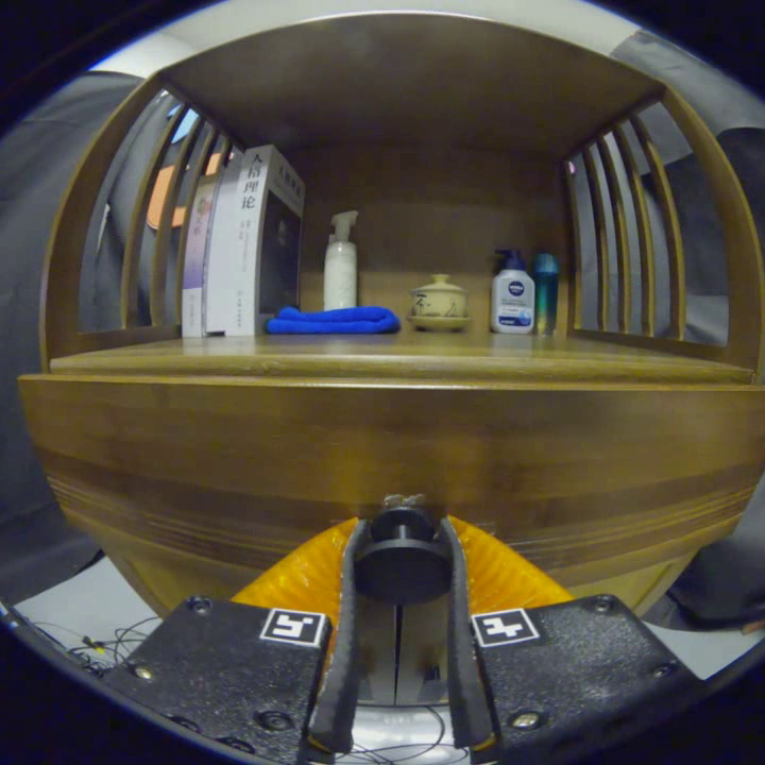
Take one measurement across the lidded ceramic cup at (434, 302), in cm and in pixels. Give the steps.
Physical size ≈ 7.0 cm
Edge pixels: (412, 301), (466, 304)
Apparent size = sqrt((466 - 412)^2 + (304 - 301)^2) = 54 px
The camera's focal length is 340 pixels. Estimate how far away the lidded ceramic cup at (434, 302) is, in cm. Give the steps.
Depth = focal length * physical size / apparent size = 340 * 7.0 / 54 = 44.1 cm
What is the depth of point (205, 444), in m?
0.141
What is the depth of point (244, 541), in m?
0.150
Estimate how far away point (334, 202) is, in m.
0.455
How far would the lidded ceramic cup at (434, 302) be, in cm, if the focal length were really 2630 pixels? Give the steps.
Depth = focal length * physical size / apparent size = 2630 * 7.0 / 54 = 340.9 cm
